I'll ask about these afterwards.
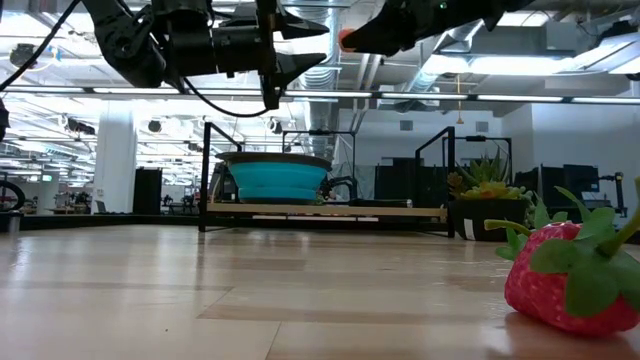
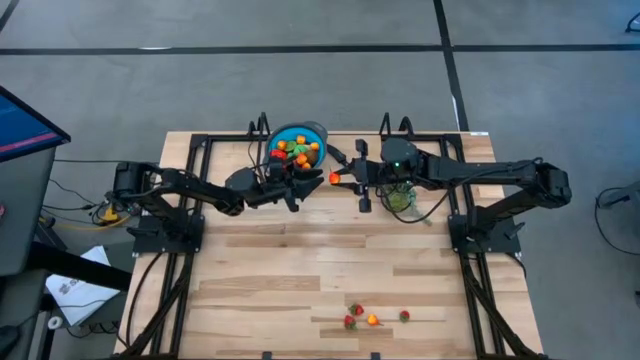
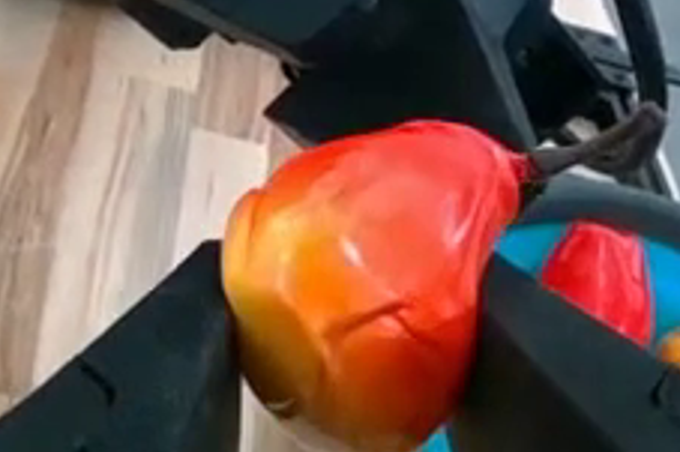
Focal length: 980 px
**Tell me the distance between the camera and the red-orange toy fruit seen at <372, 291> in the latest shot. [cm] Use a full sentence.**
From where the picture was taken, the red-orange toy fruit seen at <372, 291> in the latest shot is about 8.4 cm away.

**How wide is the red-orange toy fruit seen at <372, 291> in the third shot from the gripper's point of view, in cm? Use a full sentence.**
The span of the red-orange toy fruit seen at <372, 291> in the third shot from edge to edge is 2.4 cm.

